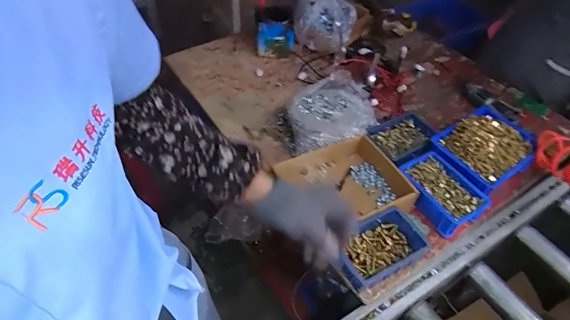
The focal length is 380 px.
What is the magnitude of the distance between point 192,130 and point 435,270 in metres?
0.498

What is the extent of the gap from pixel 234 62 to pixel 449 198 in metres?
0.631

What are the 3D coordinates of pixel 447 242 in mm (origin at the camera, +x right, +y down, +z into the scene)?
(291, 148, 676)

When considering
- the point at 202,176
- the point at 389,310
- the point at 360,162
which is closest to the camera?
the point at 202,176

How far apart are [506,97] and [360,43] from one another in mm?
410

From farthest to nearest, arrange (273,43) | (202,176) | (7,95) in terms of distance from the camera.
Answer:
(273,43), (202,176), (7,95)

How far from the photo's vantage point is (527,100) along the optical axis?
3.170ft

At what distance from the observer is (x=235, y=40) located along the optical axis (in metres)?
1.066

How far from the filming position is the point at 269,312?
114.1cm

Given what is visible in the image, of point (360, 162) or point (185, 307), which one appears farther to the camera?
point (360, 162)

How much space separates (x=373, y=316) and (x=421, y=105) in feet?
1.761

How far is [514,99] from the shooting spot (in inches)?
38.43

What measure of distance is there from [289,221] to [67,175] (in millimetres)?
286

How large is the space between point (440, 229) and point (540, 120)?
48.4 cm

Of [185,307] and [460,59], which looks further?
[460,59]

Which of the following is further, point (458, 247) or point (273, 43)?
point (273, 43)

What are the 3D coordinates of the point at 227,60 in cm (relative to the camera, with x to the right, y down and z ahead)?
(-15.6, -27.0, 102.6)

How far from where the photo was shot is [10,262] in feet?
0.598

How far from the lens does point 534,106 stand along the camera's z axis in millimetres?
950

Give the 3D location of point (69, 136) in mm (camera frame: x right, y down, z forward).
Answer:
(-119, -13, 209)

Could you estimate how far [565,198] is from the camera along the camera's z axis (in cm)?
82.4

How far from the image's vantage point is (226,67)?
99.8 centimetres

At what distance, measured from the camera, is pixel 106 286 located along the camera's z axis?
23.8 cm
